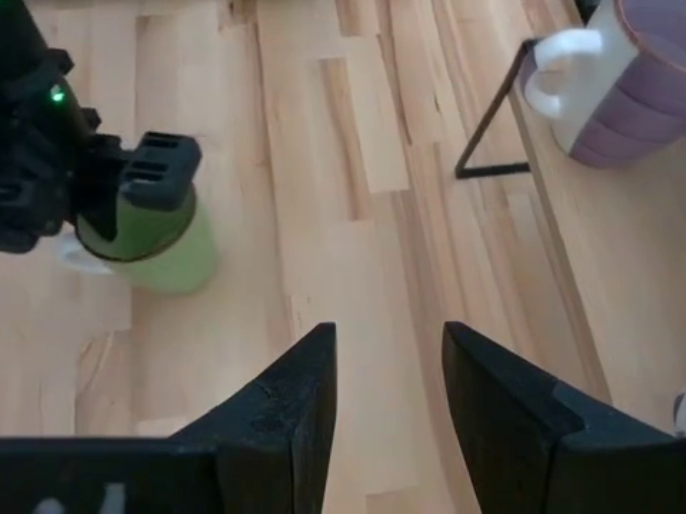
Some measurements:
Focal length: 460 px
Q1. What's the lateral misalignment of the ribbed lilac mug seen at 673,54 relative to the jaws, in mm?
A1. Right by 158 millimetres

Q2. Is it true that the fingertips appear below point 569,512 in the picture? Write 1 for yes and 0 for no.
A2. 0

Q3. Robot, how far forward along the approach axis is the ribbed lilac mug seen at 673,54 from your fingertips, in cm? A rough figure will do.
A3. 17 centimetres

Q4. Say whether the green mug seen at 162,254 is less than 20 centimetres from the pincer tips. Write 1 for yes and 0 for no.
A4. 0

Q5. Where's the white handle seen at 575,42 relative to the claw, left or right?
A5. Right

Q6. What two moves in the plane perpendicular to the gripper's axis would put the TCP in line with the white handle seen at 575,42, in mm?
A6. Right by 107 millimetres and up by 79 millimetres

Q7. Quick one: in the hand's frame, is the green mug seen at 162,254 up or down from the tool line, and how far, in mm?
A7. Down by 57 millimetres

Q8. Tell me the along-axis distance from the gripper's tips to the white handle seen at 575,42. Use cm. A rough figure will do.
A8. 17 centimetres

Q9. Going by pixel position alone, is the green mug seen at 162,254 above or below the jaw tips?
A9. Above

